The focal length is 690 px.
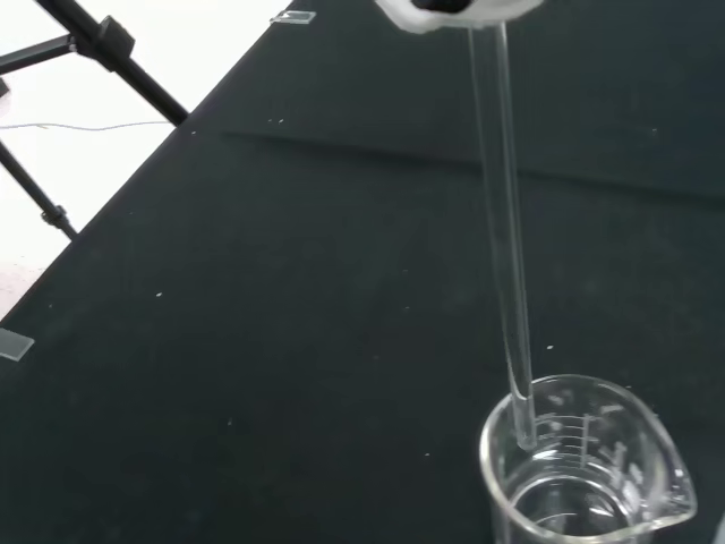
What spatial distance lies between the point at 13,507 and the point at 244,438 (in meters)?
0.140

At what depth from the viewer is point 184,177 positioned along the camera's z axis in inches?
23.03

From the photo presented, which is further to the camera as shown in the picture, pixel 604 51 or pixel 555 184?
pixel 604 51

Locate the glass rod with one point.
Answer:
(504, 251)

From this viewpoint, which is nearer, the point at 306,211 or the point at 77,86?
the point at 306,211

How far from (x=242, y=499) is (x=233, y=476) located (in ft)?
0.050

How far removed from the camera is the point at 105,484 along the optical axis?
1.331ft

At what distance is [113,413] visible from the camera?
17.25 inches

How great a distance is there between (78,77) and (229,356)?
200.9 cm

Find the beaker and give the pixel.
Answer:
(583, 469)

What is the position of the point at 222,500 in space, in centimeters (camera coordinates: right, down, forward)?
(-7.9, 12.6, 38.5)

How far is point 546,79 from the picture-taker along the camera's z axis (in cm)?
57.6

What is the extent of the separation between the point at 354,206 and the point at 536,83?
193 mm

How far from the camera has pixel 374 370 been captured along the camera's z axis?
421 millimetres

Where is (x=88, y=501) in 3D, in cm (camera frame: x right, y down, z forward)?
(-15.9, 13.1, 40.1)

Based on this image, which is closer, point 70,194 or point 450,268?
point 450,268

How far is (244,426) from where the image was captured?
413 millimetres

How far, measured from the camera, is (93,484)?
1.336 feet

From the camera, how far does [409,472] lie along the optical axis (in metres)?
0.375
